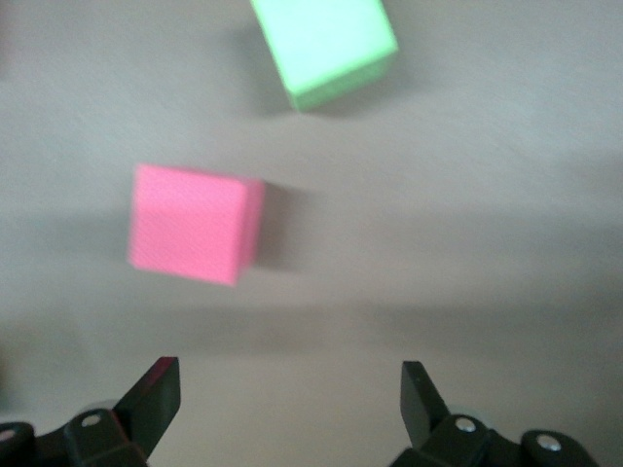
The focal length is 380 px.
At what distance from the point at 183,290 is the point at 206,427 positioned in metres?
0.115

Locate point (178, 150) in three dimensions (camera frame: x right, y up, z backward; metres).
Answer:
(-0.095, 0.061, -0.264)

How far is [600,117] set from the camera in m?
0.247

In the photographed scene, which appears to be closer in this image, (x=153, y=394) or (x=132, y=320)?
(x=153, y=394)

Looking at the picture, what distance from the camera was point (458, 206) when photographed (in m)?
0.261

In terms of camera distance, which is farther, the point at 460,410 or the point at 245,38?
the point at 460,410

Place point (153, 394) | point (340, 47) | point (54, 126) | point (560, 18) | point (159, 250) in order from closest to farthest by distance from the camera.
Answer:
point (153, 394)
point (340, 47)
point (159, 250)
point (560, 18)
point (54, 126)

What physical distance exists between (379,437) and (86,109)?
326 mm

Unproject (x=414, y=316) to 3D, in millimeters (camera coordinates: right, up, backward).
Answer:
(73, -58, -276)

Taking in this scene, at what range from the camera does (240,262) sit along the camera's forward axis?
0.778ft

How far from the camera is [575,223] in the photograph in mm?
257

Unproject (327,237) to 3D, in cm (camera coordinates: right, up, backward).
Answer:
(0.9, 0.0, -26.9)

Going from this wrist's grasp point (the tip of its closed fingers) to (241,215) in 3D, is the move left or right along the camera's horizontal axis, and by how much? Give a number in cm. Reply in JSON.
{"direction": "left", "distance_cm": 3.1}

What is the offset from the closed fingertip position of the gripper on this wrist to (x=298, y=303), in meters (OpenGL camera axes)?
(-0.002, 0.014, -0.115)

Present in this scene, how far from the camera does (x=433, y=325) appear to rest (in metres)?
0.276

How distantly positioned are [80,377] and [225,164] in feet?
0.683

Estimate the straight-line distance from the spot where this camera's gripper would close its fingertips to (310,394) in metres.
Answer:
0.140

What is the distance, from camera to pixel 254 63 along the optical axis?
252mm

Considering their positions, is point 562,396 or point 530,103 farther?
point 562,396

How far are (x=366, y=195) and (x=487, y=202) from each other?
0.083 m

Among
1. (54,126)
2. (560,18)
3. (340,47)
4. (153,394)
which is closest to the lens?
(153,394)

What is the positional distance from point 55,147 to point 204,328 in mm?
169

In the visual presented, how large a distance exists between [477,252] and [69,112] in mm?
304

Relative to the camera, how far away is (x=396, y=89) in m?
0.251

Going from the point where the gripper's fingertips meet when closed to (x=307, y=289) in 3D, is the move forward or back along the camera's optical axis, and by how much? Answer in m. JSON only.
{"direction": "forward", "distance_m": 0.112}

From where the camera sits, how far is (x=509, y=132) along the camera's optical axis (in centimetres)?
25.1

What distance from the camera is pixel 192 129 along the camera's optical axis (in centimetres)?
26.1
